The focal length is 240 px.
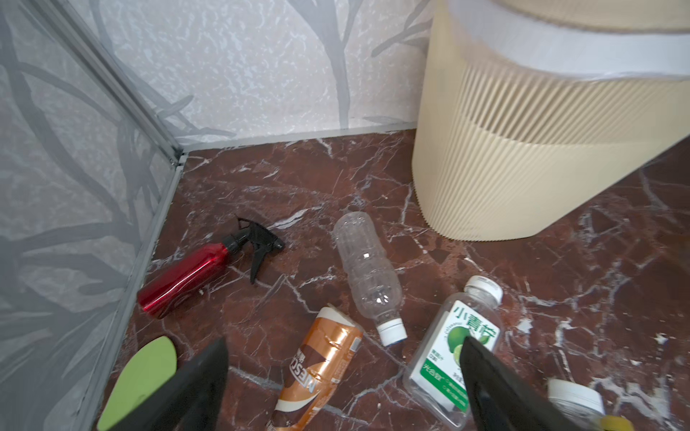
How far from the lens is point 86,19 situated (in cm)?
35.8

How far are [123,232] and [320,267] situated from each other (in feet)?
1.196

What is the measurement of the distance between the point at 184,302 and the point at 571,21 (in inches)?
18.81

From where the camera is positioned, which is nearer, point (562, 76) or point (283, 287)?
point (562, 76)

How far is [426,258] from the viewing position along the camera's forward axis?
0.367m

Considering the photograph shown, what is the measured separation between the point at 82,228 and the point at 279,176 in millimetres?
304

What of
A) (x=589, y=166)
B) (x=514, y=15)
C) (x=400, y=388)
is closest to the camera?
(x=514, y=15)

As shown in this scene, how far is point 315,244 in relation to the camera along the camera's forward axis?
1.277 ft

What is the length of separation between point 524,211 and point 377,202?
20.7cm

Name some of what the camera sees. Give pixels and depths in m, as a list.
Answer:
- red spray bottle (187, 276): 0.334 m

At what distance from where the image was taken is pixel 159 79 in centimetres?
43.3

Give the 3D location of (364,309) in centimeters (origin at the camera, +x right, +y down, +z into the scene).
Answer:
(2.5, 10.9, 29.6)

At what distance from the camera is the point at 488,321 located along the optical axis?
279 mm

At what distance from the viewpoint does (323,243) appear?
39.0 centimetres

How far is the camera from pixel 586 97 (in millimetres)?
165

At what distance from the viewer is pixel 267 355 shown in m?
0.315

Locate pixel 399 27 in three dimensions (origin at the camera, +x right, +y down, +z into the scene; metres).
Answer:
(0.093, -0.292, 0.402)

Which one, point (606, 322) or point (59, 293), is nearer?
point (606, 322)
